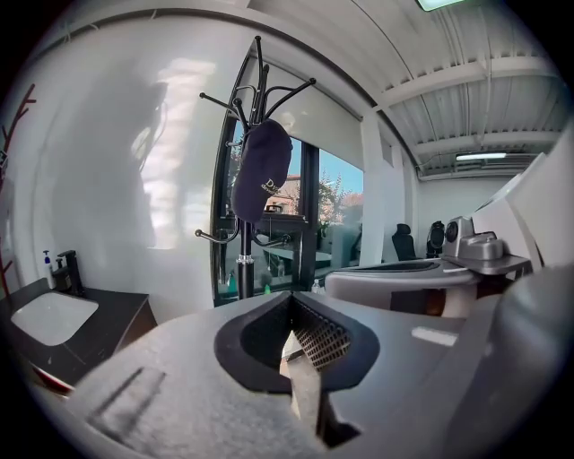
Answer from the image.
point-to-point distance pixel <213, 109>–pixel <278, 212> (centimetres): 76.8
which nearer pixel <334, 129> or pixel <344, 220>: pixel <334, 129>
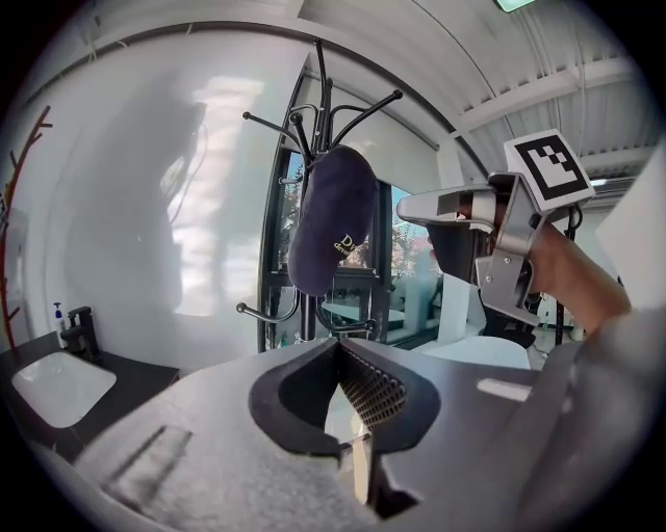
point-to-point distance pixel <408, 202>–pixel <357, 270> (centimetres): 83.3
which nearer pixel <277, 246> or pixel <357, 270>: pixel <277, 246>
